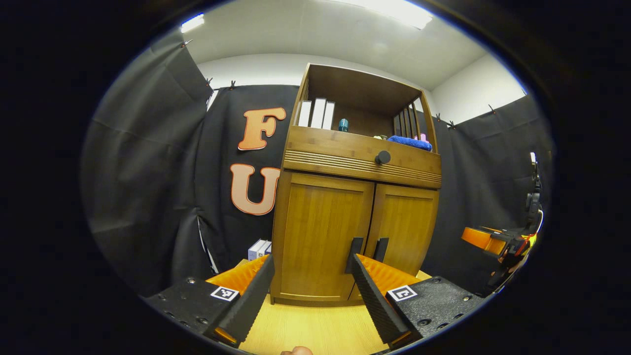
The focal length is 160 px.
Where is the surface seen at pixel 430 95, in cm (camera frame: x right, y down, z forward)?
(141.6, -118.3, 126.1)

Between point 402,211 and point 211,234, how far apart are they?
1067 mm

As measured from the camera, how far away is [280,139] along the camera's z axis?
0.845 m

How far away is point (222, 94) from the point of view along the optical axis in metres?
0.847

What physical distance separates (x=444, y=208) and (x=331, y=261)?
0.989 m

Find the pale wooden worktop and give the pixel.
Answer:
[310,330]

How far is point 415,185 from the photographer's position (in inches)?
17.19

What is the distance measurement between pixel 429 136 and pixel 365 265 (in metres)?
0.640

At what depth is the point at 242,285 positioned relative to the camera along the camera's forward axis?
79mm

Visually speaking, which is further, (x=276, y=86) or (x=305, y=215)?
(x=276, y=86)

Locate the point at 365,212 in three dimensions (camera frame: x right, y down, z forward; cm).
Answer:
(15.0, 10.8, 44.1)

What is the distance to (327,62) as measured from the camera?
3.893 ft

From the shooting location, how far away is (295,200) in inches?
16.95

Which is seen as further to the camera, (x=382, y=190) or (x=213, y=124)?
(x=213, y=124)

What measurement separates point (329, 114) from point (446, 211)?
111.0 cm

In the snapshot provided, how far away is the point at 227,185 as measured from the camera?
2.745ft

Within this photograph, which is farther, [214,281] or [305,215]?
[305,215]

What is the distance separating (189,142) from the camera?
693 mm
